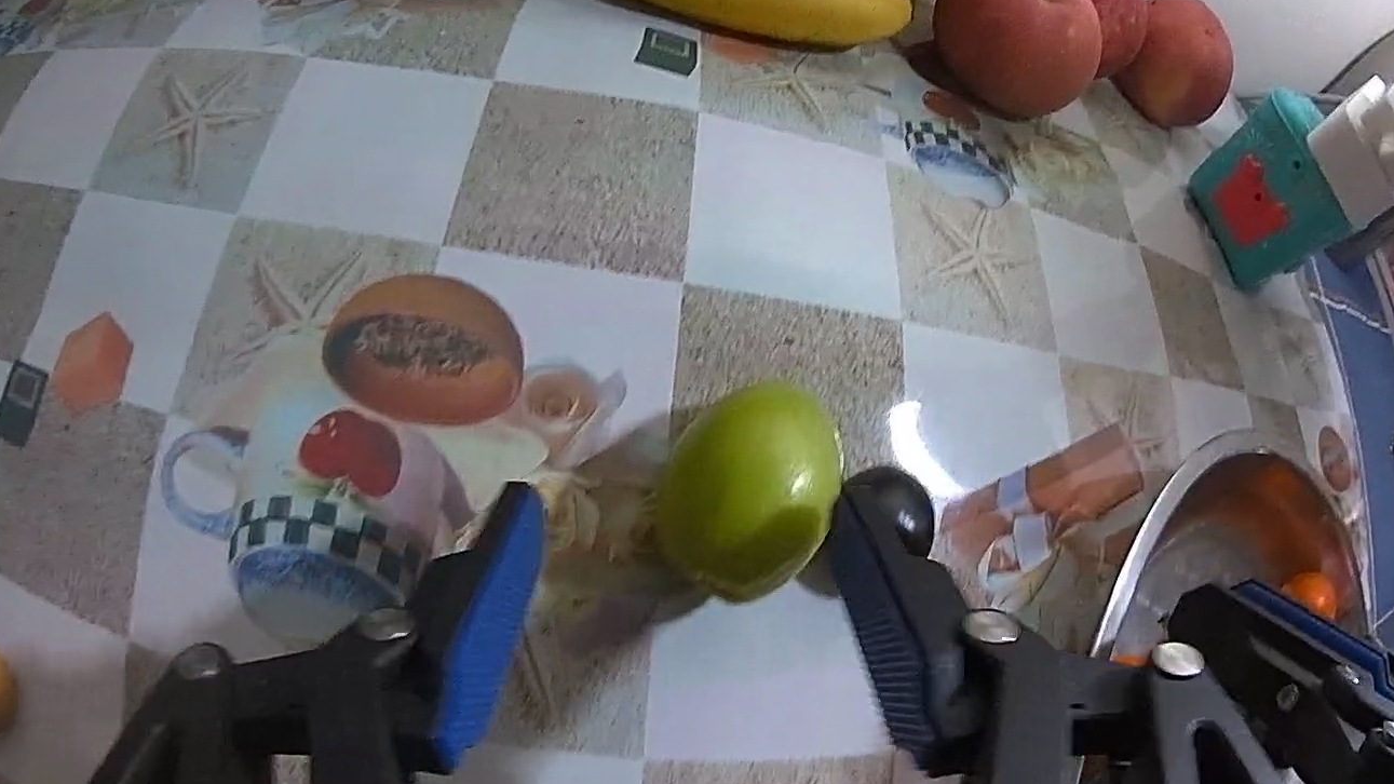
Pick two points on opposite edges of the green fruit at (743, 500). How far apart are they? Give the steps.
Real size ≈ 4.8 cm
Edges: (690, 581), (814, 395)
Size in pixels = √((814 − 690)² + (581 − 395)²) = 224 px
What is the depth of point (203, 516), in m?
0.129
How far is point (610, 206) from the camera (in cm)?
18.7
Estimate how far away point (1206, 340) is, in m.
0.232
